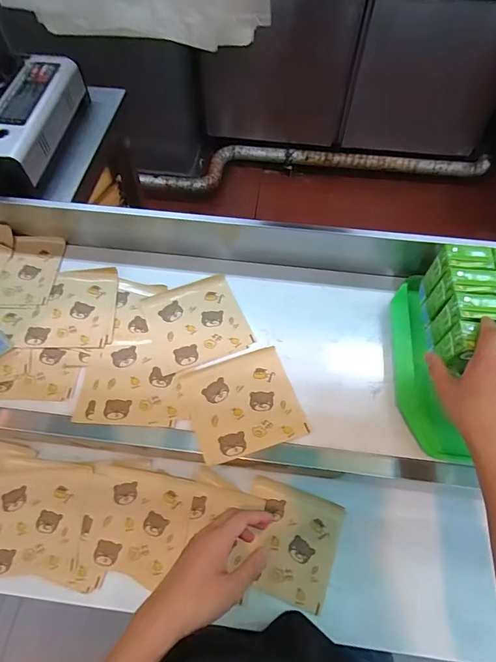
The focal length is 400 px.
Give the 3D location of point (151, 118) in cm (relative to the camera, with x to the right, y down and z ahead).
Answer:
(-42.1, -92.6, 174.5)

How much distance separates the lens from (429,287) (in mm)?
618

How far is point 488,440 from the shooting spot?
16.35 inches

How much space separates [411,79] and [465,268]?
1.438 meters

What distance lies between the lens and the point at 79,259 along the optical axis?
2.344 ft

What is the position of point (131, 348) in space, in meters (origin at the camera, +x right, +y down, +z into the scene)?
(-0.180, 0.027, 0.615)

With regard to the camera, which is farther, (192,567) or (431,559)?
(431,559)

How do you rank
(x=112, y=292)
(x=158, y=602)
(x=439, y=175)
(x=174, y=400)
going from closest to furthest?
(x=158, y=602)
(x=174, y=400)
(x=112, y=292)
(x=439, y=175)

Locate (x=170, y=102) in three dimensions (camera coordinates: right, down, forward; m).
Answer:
(-0.330, -0.976, 1.714)

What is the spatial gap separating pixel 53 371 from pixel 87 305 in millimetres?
121

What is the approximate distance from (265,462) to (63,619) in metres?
1.073

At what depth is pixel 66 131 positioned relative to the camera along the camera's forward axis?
777mm

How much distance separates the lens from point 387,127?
5.644ft

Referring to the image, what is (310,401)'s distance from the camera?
0.573 m

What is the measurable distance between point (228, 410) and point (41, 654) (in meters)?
1.210

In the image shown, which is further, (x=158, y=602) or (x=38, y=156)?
(x=38, y=156)

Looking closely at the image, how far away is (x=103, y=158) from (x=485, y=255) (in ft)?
2.492

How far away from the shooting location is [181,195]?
1679 millimetres

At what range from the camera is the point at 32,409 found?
1.869ft

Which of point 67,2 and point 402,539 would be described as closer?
point 67,2

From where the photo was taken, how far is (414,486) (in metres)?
0.615

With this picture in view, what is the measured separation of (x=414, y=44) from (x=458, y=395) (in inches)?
63.93

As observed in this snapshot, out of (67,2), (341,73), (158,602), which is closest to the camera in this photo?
(67,2)
